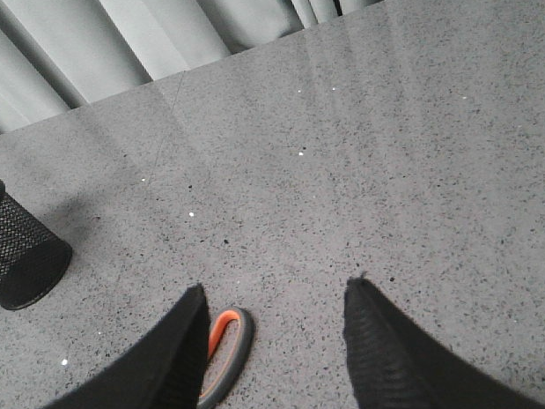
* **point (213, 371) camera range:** 294 mm
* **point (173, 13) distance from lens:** 579 mm
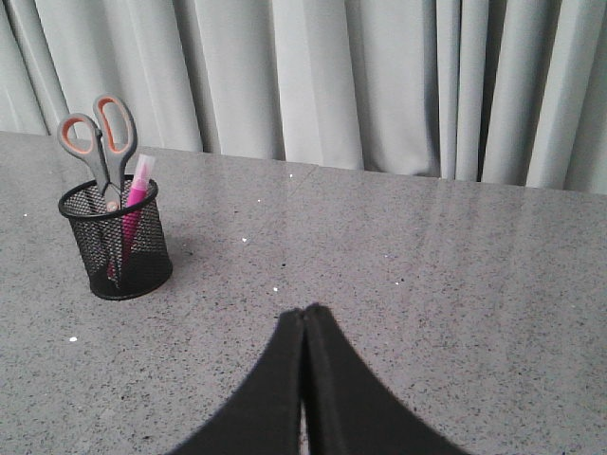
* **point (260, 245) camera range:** 530 mm
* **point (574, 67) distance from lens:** 568 mm
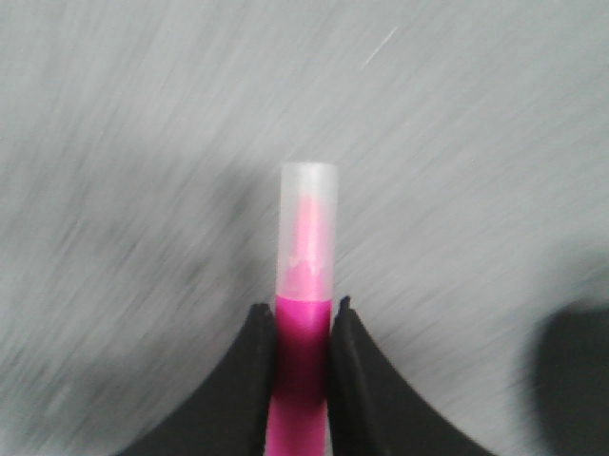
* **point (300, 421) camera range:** 103 mm
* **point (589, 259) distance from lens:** 262 mm
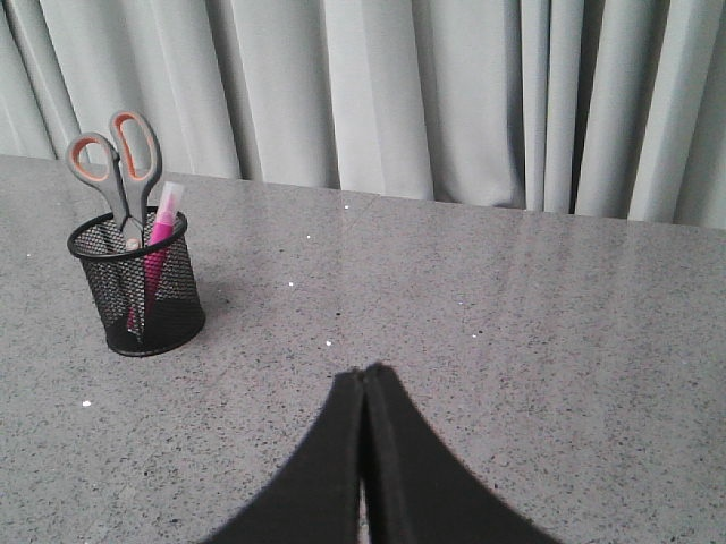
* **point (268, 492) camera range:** 71 mm
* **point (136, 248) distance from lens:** 424 mm
